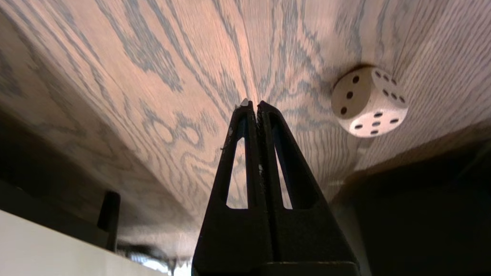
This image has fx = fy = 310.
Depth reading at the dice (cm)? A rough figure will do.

26 centimetres

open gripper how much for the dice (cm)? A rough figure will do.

6 centimetres

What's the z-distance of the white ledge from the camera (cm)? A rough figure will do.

25 centimetres

